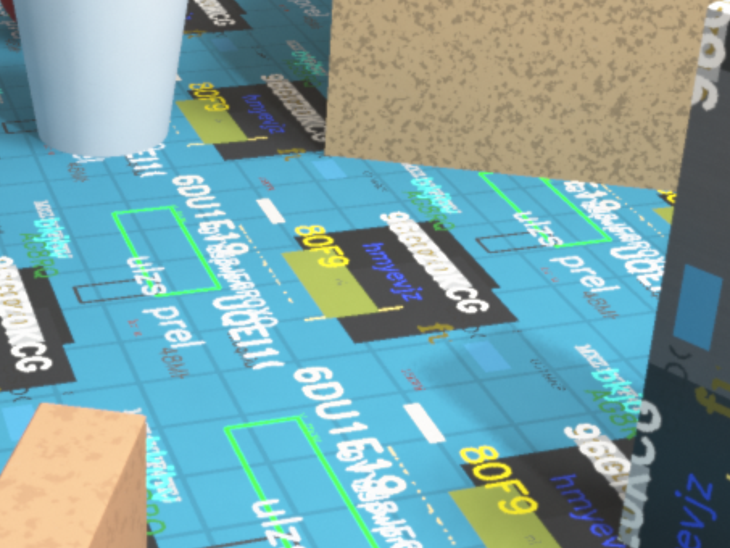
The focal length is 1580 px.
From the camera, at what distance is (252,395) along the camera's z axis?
0.528 meters

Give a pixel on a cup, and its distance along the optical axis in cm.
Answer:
(100, 21), 65.5 cm

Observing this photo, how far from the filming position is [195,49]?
2.697 ft

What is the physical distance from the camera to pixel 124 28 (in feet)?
2.166

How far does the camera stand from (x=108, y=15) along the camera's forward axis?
2.146ft

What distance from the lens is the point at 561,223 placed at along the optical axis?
0.660m

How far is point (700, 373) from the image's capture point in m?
0.431
